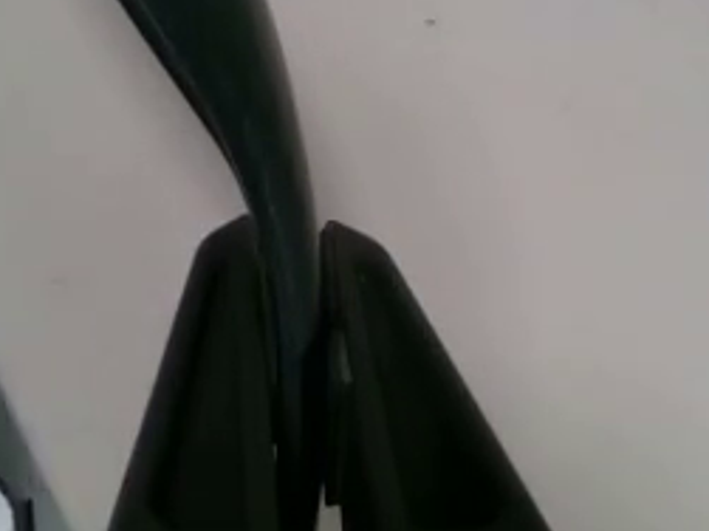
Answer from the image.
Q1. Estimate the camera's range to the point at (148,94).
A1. 16.5 centimeters

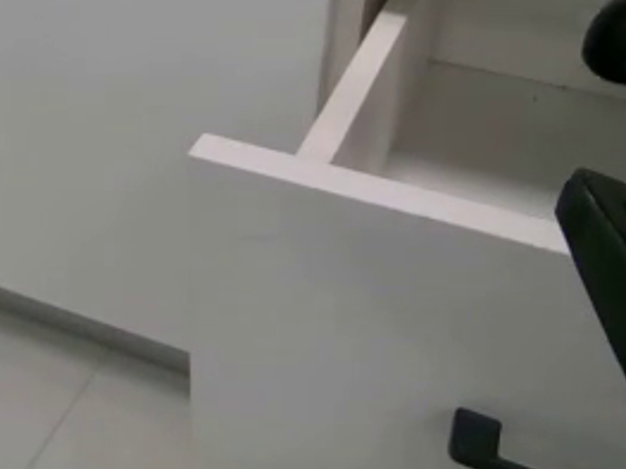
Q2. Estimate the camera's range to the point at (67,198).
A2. 69.7 centimeters

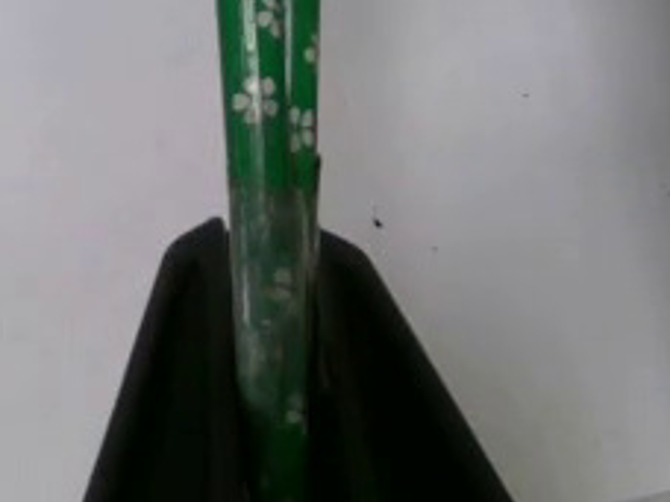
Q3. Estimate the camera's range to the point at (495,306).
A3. 25.9 centimeters

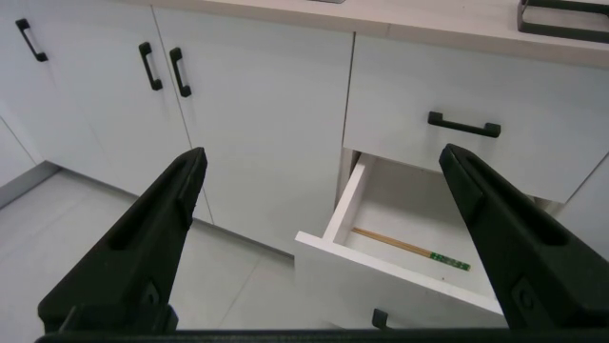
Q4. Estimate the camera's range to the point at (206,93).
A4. 66.4 centimeters

